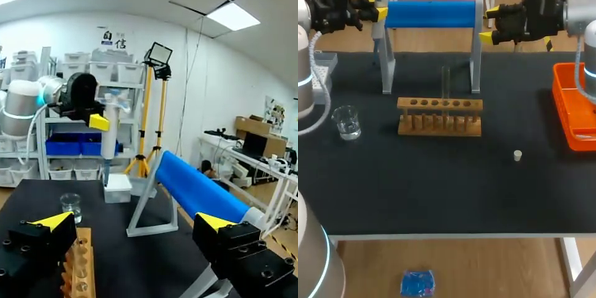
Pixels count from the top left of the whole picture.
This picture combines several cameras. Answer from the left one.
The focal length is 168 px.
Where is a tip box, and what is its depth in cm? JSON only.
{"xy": [116, 189], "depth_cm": 61.6}
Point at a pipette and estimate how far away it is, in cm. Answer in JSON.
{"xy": [108, 129], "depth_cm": 31.3}
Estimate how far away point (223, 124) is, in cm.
285.6
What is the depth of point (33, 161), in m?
2.004
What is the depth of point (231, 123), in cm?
289.7
